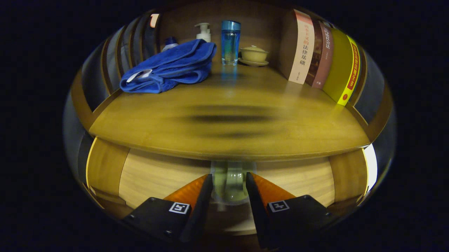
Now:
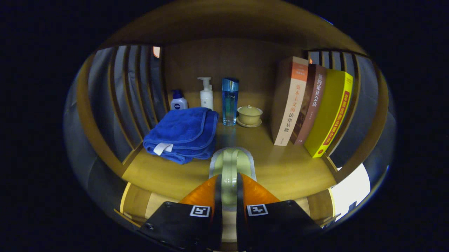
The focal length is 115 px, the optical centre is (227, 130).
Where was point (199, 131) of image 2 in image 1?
[189, 51]
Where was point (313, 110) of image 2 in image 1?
[328, 51]
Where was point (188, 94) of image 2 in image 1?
[183, 40]
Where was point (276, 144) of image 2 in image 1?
[291, 80]
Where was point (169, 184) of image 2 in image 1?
[132, 119]
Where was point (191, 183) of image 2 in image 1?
[163, 113]
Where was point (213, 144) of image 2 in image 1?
[207, 68]
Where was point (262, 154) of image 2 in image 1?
[276, 86]
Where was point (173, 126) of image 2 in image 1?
[158, 55]
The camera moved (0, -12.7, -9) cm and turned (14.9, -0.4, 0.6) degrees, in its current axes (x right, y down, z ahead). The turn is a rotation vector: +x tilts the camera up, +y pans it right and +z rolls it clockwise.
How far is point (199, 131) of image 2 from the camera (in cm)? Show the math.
In image 1: (189, 51)
Lens distortion: too large to triangulate
Depth ~ 28.6 cm
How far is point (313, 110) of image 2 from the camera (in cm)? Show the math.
In image 1: (328, 51)
Lens distortion: too large to triangulate
Depth ~ 26.3 cm
